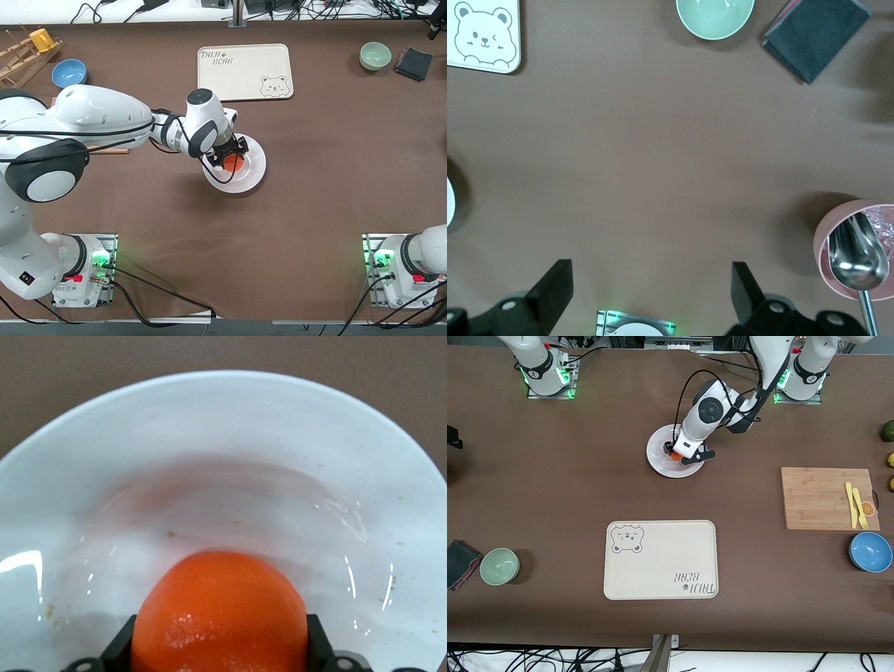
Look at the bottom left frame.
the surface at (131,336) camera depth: 12.8 cm
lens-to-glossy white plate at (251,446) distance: 13.5 cm
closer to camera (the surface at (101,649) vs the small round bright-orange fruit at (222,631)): The small round bright-orange fruit at (222,631)
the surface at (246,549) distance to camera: 16.3 cm
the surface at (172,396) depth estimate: 11.7 cm
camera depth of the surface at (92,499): 13.9 cm
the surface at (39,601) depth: 14.7 cm
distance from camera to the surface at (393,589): 15.5 cm
